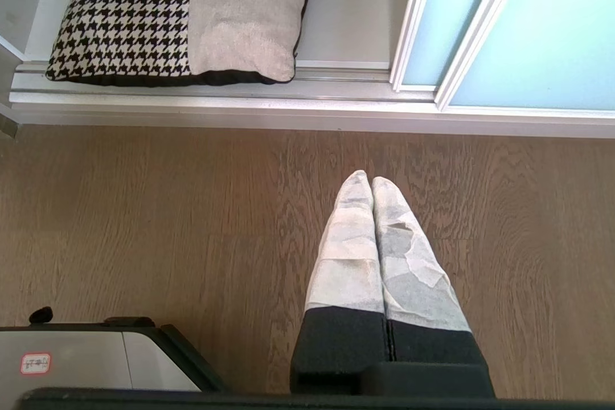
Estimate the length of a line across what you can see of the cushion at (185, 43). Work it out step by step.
Physical span ≈ 42.7 cm
Opposite edges: (53, 43), (298, 43)
Span in pixels = 298 - 53 = 245 px
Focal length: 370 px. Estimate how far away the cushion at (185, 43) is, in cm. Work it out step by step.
Distance from the camera = focal length * physical span / span in pixels = 370 * 42.7 / 245 = 64.5 cm
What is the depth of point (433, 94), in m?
0.73
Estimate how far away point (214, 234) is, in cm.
73.7
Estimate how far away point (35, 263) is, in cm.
71.5
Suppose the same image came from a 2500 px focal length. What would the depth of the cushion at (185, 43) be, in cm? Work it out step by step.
Distance from the camera = focal length * physical span / span in pixels = 2500 * 42.7 / 245 = 435.7 cm
